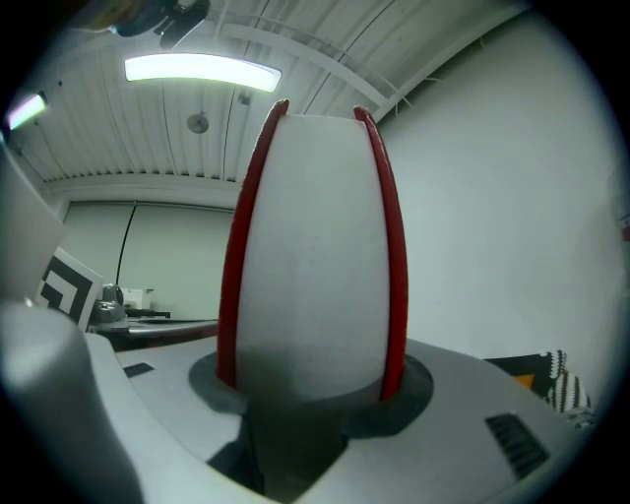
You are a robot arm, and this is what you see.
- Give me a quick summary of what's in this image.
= A fisheye wrist-camera view of an upright pale panel with red edges on a grey base, in a white room with a ribbed ceiling and bright lights.
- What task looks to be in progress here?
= Unclear, no obvious task visible
- Find out if the point at <309, 246> is farther than 11 centimetres from the camera
= no
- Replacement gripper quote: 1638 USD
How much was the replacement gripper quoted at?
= The replacement gripper was quoted at 1638 USD.
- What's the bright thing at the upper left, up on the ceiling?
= A rectangular ceiling light
